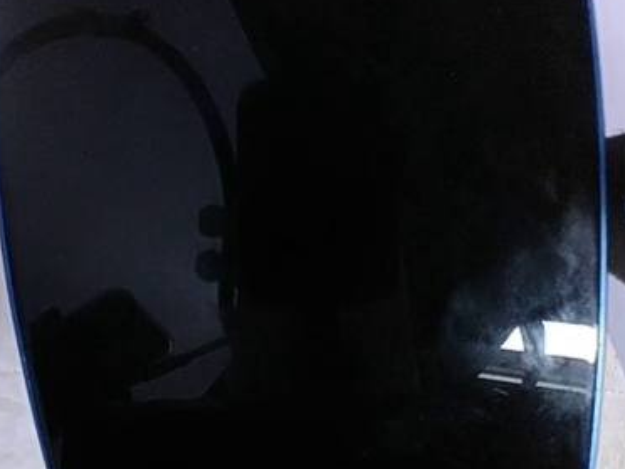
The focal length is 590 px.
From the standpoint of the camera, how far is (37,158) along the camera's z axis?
64 millimetres

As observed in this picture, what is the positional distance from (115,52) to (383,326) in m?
0.04

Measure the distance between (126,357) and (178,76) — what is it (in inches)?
1.26

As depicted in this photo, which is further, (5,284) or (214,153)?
(5,284)

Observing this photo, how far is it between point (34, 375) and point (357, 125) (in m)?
0.05

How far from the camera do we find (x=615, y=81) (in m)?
0.54

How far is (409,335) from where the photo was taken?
0.07 meters

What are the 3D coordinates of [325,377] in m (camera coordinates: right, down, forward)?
(0.001, 0.016, 0.065)

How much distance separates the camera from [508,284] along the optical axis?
64mm

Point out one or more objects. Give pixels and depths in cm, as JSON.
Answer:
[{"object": "blue-edged phone", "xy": [289, 289], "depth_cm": 6.5}]

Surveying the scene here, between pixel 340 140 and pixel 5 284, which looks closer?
pixel 340 140

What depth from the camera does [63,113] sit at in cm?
6.3

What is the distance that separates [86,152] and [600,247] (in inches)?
2.37

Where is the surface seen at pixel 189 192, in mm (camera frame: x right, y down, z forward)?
(-13, -5, 64)

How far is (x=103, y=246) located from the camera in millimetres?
64

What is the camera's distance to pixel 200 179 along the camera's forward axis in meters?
0.06

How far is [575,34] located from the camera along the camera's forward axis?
0.06 meters
